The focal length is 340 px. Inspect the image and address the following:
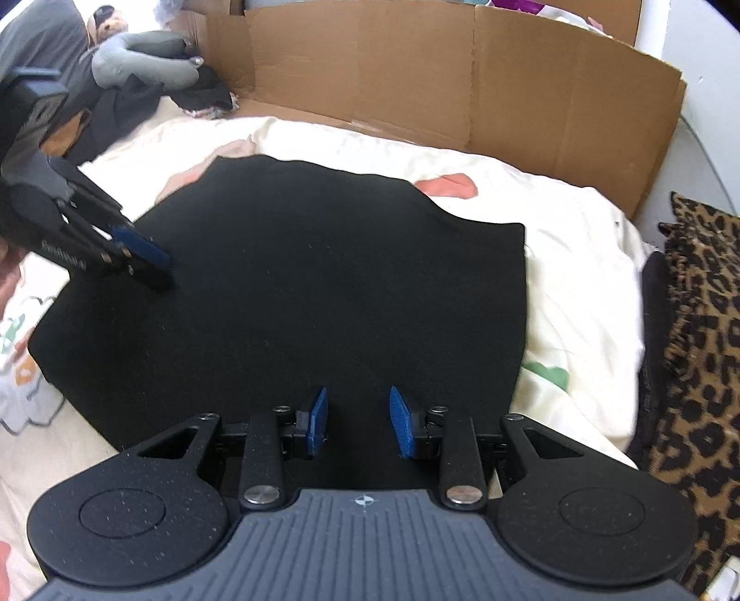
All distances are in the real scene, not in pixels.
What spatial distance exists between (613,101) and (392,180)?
25.8 cm

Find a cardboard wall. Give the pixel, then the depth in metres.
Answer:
(463, 74), 0.339 metres

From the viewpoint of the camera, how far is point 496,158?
1.291 ft

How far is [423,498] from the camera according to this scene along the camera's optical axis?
5.2 centimetres

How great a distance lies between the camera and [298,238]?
22.7 centimetres

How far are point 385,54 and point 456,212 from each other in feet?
0.976

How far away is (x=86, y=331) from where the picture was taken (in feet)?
0.652

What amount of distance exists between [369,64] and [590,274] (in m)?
0.428

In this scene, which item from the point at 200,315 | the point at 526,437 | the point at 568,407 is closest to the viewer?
the point at 526,437

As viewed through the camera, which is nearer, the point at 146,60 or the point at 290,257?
the point at 290,257

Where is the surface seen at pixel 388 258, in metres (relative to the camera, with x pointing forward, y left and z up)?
(0.216, -0.015, 0.034)

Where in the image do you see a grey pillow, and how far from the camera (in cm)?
(139, 60), 43.1 cm

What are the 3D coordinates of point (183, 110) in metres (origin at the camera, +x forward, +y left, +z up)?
(0.514, 0.354, 0.392)

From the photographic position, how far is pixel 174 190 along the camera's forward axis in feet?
0.993

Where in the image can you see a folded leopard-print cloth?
[694, 347]

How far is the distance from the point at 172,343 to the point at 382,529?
0.637 feet

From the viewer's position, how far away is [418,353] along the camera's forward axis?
17.9 cm

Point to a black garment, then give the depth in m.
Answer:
[301,287], 0.209 m

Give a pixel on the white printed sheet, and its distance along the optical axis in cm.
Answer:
(574,259), 26.0 cm

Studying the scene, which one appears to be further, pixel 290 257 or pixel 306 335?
pixel 290 257

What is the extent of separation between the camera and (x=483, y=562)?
0.120ft

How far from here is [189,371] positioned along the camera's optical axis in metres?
0.182
